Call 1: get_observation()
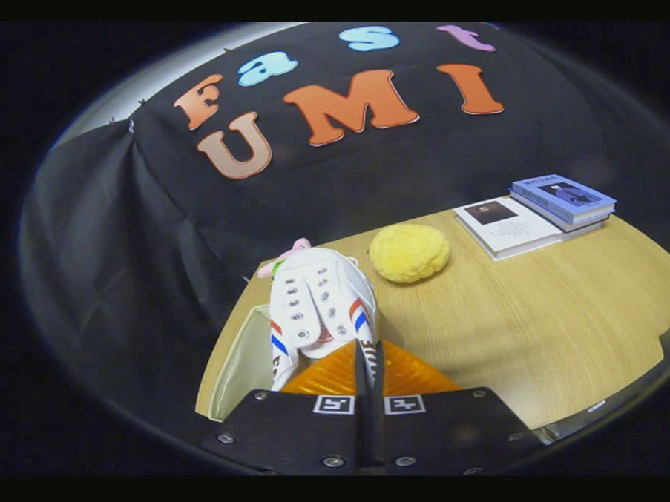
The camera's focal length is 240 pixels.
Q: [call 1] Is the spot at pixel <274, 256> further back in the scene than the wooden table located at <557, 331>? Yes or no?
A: yes
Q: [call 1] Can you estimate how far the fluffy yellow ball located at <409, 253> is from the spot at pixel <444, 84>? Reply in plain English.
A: Just about 68.1 cm.
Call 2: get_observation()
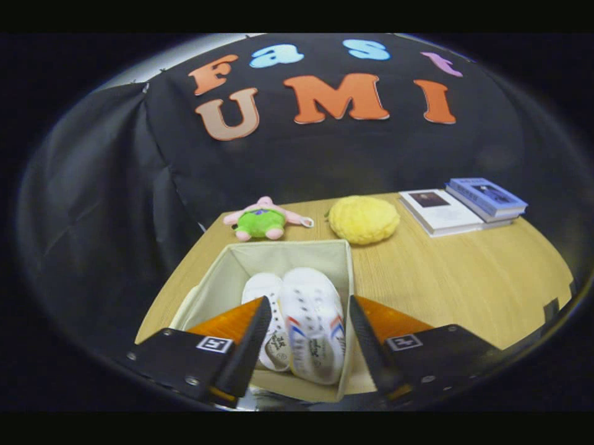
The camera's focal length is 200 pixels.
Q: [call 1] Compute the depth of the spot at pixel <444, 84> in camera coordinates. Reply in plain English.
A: Looks like 55.5 cm.
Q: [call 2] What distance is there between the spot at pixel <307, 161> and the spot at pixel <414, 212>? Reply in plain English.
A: Straight line: 46.7 cm.
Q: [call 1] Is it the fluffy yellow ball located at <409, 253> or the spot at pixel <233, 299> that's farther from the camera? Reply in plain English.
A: The spot at pixel <233, 299>.
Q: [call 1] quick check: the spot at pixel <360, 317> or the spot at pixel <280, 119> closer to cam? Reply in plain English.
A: The spot at pixel <360, 317> is nearer the lens.
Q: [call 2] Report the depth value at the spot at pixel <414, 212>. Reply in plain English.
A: The camera is 53.4 cm from the spot at pixel <414, 212>.
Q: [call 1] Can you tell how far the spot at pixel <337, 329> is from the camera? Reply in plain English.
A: I'd estimate 14.6 cm.
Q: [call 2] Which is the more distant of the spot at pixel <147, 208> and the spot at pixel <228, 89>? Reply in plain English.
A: The spot at pixel <147, 208> lies farther out.
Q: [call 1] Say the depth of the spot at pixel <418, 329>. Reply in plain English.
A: That's 37.5 cm.
